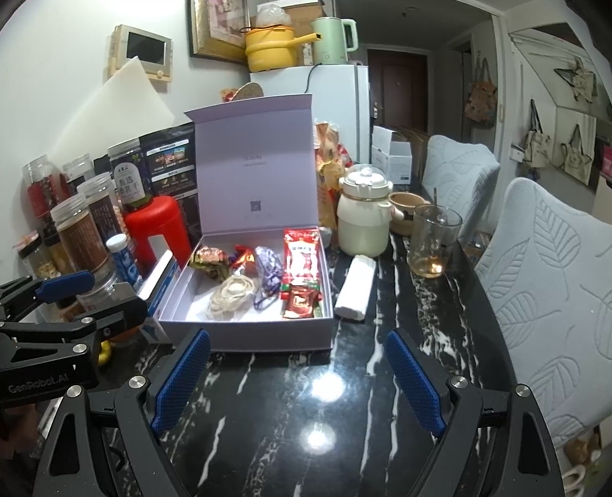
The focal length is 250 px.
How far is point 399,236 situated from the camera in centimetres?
52.5

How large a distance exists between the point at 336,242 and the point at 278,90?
81.7 cm

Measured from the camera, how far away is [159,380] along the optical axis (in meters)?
0.071

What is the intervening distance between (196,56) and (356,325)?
37.33 inches

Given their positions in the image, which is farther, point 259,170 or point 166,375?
point 259,170

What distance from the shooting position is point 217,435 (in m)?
0.198

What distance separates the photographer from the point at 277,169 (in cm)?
42.8

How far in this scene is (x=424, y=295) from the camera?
1.202 ft

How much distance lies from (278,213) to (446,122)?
336.2cm

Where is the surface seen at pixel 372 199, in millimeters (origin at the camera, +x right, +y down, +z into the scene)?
(108, -80, 389)

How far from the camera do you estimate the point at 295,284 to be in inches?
13.64

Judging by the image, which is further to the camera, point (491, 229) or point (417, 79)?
point (417, 79)

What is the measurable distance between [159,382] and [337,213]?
403mm

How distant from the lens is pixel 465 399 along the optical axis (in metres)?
0.063

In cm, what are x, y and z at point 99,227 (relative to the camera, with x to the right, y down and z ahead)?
(-29.4, -3.5, 26.7)

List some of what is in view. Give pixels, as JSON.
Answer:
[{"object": "clear glass cup", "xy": [433, 242]}]

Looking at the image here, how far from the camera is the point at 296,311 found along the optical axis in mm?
308

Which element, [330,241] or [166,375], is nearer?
[166,375]
